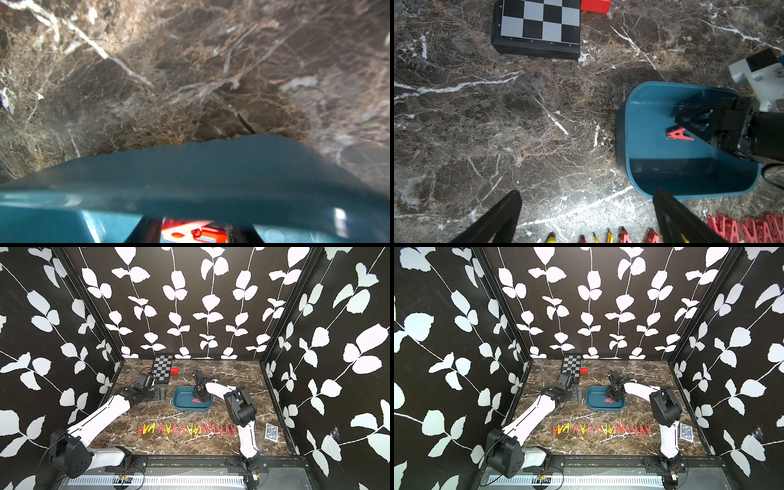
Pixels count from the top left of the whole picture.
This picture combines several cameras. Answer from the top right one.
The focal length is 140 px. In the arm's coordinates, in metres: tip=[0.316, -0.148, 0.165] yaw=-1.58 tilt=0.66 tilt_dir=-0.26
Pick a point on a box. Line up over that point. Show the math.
Box: pixel (647, 101)
Where the gripper would land: (569, 163)
Gap right in the image ~ 0.153 m
Gap up in the image ~ 0.110 m
Image right, in the arm's axes = (cos(yaw), sin(yaw)) = (cos(-1.58), sin(-1.58)) = (-0.009, -1.000)
Image up, in the arm's axes = (-sin(yaw), cos(yaw)) = (1.000, -0.009)
Move = gap right * image right + gap up * image up = 0.153 * (-0.009, -1.000) + 0.110 * (1.000, -0.009) = (0.109, -0.154) m
New position = tip + move = (0.316, -0.148) + (0.109, -0.154) = (0.425, -0.302) m
Distance to move = sqrt(0.109**2 + (-0.154)**2) = 0.189 m
Lined up already (within 0.02 m)? 0.189 >= 0.02, so no
